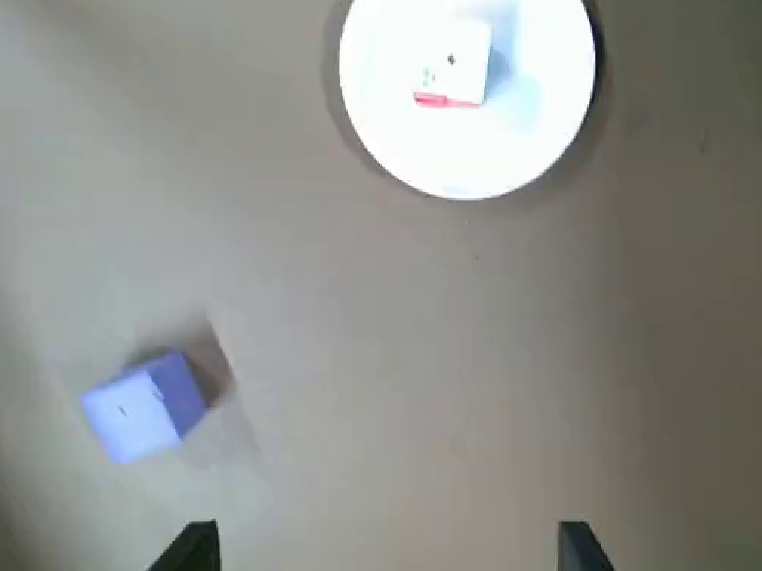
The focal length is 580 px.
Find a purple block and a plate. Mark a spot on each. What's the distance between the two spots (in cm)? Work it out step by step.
Purple block: at (144, 403), depth ≈ 42.3 cm
Plate: at (540, 130), depth ≈ 42.5 cm
Offset across the image ≈ 35.7 cm
Depth offset = 42.5 - 42.3 = 0.2 cm
Distance = sqrt(offset across the image^2 + depth offset^2) = sqrt(35.7^2 + 0.2^2) = 35.7 cm
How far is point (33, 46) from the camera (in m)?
0.426
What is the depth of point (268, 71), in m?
0.429
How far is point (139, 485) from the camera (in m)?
0.506
